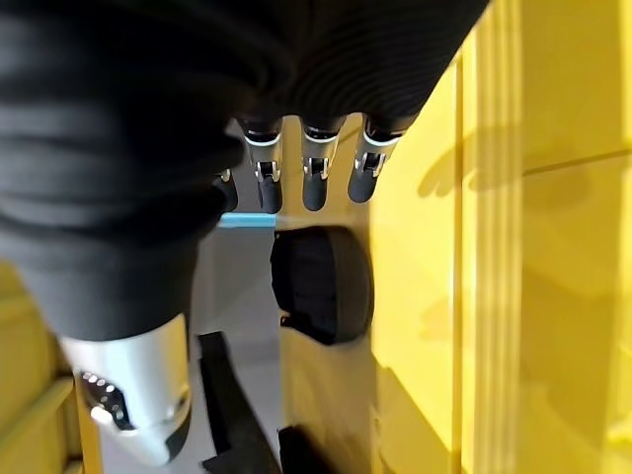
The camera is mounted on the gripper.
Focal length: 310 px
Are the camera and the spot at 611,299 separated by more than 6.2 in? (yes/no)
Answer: Yes
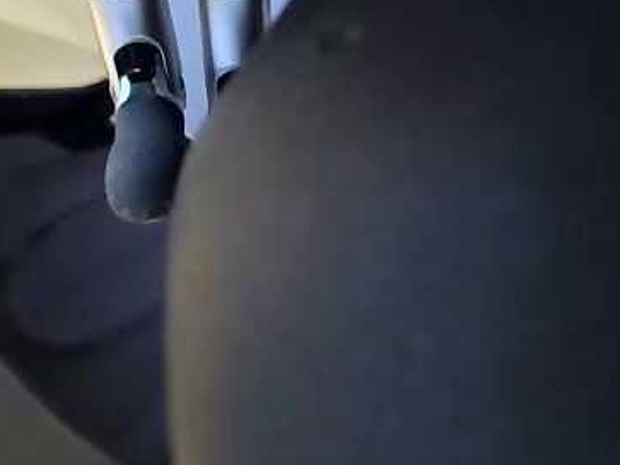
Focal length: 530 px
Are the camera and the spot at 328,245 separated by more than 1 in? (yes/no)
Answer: Yes
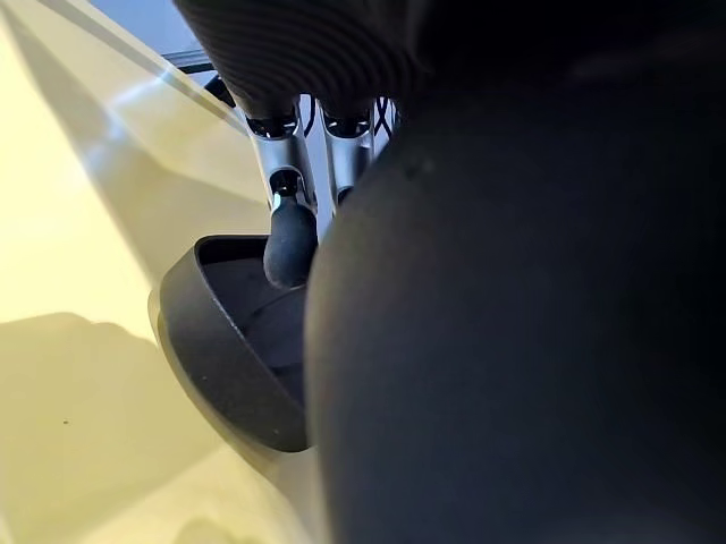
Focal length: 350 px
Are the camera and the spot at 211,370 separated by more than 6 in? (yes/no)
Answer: Yes
